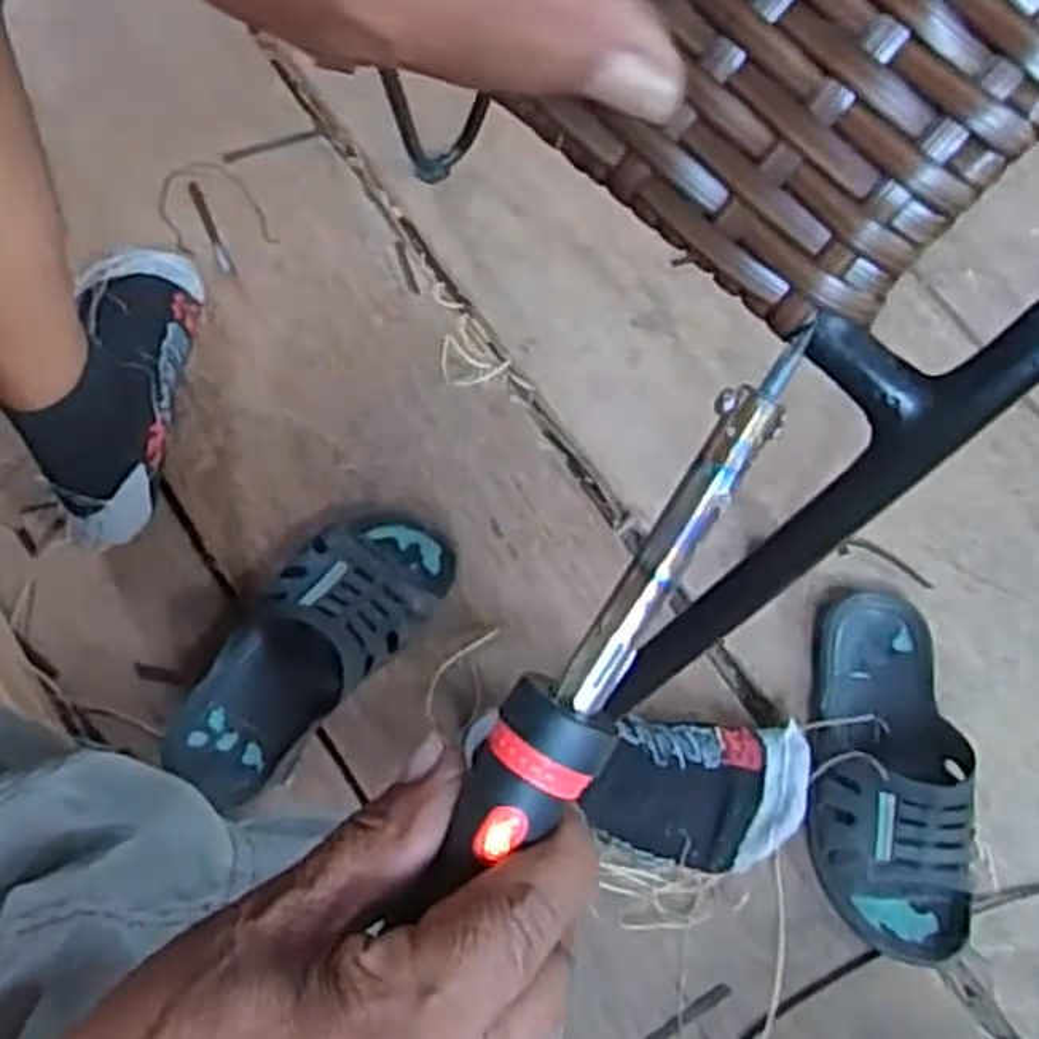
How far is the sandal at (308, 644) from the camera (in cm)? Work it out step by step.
Edges: (418, 522), (184, 781)
Actual span ~ 23.8 cm
Span in the image = sqrt((418 - 184)**2 + (781 - 522)**2) = 349 px
Focal length ~ 1080 px
Depth = focal length * actual span / span in the image = 1080 * 23.8 / 349 = 73.7 cm
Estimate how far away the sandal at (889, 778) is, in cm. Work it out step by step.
Edges: (892, 592), (889, 957)
Actual span ~ 24.5 cm
Span in the image = sqrt((892 - 889)**2 + (957 - 592)**2) = 365 px
Depth = focal length * actual span / span in the image = 1080 * 24.5 / 365 = 72.5 cm
